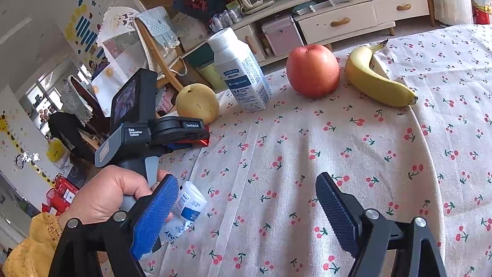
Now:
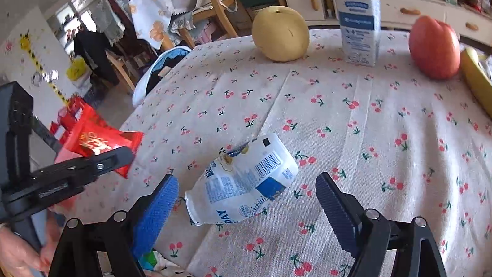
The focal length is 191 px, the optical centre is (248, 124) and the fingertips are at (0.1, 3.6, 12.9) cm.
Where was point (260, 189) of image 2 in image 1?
[183, 215]
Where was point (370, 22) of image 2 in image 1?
[245, 80]
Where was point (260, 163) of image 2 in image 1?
[178, 199]
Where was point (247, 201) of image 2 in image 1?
[178, 223]
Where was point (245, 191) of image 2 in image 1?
[176, 218]
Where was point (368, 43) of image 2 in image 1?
[252, 95]
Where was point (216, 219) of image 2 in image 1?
[166, 237]
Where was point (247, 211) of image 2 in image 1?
[179, 229]
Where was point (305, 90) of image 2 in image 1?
[215, 145]
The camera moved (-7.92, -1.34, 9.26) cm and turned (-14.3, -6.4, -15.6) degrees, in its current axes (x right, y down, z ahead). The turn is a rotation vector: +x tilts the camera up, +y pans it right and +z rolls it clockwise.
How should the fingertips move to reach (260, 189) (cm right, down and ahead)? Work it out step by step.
In image 1: (183, 215)
Lens distortion: too large to triangulate
Estimated depth ~ 12.3 cm
Right of the camera ~ 0.8 cm
Down from the camera ~ 4.4 cm
From the fingertips = (right, down, depth) - fingertips = (0.8, 4.4, 12.3) - (0.1, 3.6, 12.9) = (0.7, 0.8, -0.6) cm
Between the fingers? yes
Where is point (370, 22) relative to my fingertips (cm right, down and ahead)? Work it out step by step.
In image 1: (245, 80)
Lens distortion: too large to triangulate
Estimated depth ~ 15.1 cm
Right of the camera ~ 12.9 cm
Down from the camera ~ -10.8 cm
From the fingertips = (right, down, depth) - fingertips = (12.9, -10.8, 15.1) - (0.1, 3.6, 12.9) = (12.8, -14.4, 2.2) cm
Between the fingers? no
